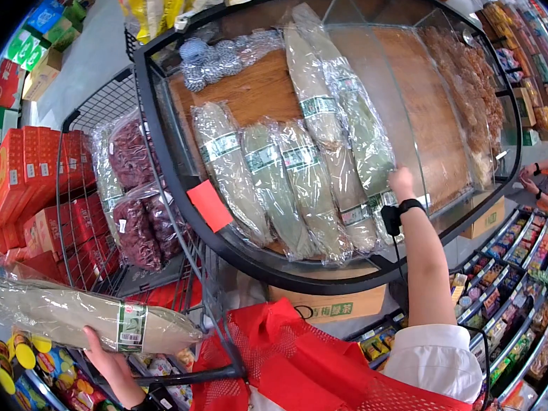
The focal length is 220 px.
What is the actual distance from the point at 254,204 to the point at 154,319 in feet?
1.192

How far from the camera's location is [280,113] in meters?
0.550

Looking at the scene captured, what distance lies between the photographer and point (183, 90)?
536mm

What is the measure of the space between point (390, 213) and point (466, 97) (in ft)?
2.355

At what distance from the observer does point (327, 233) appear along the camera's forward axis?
21.84 inches

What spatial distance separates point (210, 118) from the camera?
0.521m

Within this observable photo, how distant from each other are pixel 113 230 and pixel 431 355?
3.061 ft

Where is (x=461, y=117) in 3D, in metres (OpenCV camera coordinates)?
(0.770, -0.392, 0.599)

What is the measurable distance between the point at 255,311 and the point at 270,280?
5.21 inches

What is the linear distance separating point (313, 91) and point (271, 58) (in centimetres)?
17.4

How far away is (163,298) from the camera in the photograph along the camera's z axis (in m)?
0.445

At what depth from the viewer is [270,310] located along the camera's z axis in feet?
1.551

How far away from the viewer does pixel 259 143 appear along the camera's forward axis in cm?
53.3

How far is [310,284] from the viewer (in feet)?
1.450

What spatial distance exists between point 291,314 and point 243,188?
0.331m

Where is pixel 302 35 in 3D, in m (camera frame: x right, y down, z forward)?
(0.075, -0.531, 0.515)

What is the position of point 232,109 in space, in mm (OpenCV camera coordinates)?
(-117, -266, 550)

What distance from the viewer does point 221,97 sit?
0.549 metres
